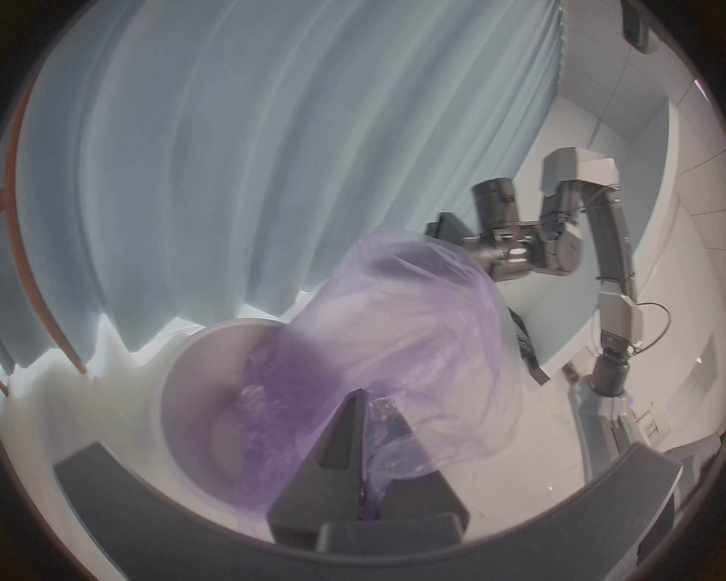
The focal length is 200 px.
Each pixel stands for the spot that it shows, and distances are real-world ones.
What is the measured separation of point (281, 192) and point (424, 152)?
16.65 inches

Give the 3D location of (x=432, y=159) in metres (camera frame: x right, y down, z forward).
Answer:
(0.215, -0.405, 0.516)

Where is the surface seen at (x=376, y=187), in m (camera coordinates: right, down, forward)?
(0.035, -0.264, 0.462)

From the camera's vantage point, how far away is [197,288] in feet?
1.032

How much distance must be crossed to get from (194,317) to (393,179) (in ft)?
1.904

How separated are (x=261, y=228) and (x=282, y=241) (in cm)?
5.2

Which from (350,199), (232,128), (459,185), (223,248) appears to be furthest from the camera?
(459,185)

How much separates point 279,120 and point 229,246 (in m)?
0.214

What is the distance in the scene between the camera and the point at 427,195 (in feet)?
2.063

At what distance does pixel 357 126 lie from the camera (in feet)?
0.911

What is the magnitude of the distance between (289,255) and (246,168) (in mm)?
215

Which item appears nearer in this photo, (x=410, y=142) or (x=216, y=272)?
(x=216, y=272)

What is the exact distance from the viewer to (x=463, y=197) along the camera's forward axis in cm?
87.4

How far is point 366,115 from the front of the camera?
10.57 inches

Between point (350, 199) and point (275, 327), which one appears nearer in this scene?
point (275, 327)

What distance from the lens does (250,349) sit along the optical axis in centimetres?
25.7

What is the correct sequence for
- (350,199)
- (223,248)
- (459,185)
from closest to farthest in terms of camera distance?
1. (223,248)
2. (350,199)
3. (459,185)

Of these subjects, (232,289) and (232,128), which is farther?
(232,289)

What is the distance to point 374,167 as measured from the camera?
1.429 ft

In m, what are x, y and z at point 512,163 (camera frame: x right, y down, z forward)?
(1.137, -0.967, 1.089)

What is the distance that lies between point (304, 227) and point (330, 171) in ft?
0.397

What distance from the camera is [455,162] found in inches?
23.98

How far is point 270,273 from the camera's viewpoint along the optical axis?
422mm
